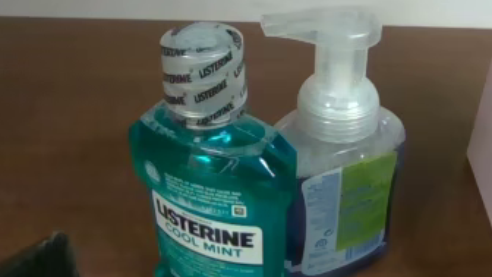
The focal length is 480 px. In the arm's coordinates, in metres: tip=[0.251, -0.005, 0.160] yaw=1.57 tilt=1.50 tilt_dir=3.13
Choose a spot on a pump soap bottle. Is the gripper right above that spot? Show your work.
Pump soap bottle: at (344, 132)
Where the gripper would land: below the picture
Offset right in the picture: about 0.020 m
Offset up in the picture: about 0.123 m
Picture right, in the arm's axes = (cos(yaw), sin(yaw)) = (cos(1.57), sin(1.57)) = (0.001, 1.000)
Picture up, in the arm's axes = (-sin(yaw), cos(yaw)) = (-1.000, 0.001)
Move = offset right * picture right + offset up * picture up = 0.020 * (0.001, 1.000) + 0.123 * (-1.000, 0.001) = (-0.123, 0.020) m
Target = tip + move = (0.251, -0.005) + (-0.123, 0.020) = (0.128, 0.015) m
Distance to move = sqrt((-0.123)^2 + 0.020^2) = 0.125 m
Lined up (within 0.02 m)? 0.125 >= 0.02, so no
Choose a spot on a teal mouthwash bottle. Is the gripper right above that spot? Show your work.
Teal mouthwash bottle: at (214, 160)
Where the gripper would land: below the picture
Offset right in the picture: about -0.035 m
Offset up in the picture: about 0.081 m
Picture right, in the arm's axes = (cos(yaw), sin(yaw)) = (cos(1.57), sin(1.57)) = (0.001, 1.000)
Picture up, in the arm's axes = (-sin(yaw), cos(yaw)) = (-1.000, 0.001)
Move = offset right * picture right + offset up * picture up = -0.035 * (0.001, 1.000) + 0.081 * (-1.000, 0.001) = (-0.081, -0.035) m
Target = tip + move = (0.251, -0.005) + (-0.081, -0.035) = (0.170, -0.040) m
Distance to move = sqrt((-0.081)^2 + (-0.035)^2) = 0.088 m
Lined up (within 0.02 m)? 0.088 >= 0.02, so no
